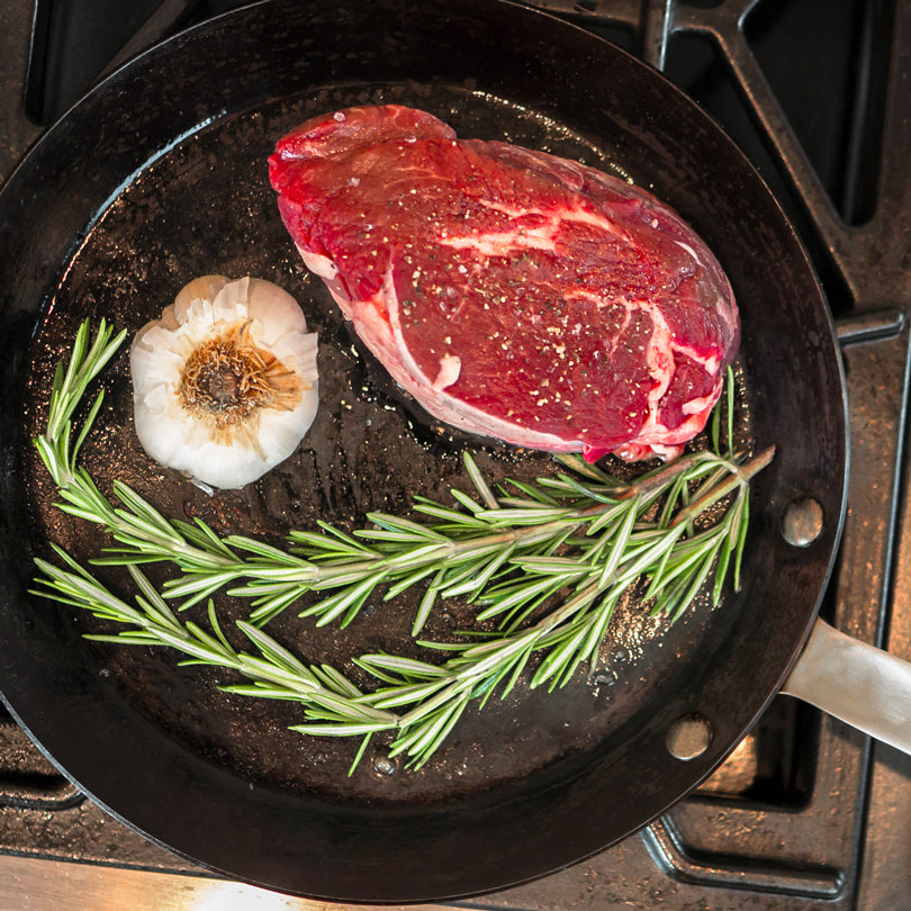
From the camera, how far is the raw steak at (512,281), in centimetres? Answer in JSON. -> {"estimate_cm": 36}
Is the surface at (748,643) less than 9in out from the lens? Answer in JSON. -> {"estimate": false}
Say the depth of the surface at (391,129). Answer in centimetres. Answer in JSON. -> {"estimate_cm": 37}
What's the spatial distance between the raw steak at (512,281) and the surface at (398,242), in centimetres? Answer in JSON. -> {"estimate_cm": 4}
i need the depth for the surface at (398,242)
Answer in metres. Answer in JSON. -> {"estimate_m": 0.35}
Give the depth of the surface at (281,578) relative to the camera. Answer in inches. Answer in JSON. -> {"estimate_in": 14}
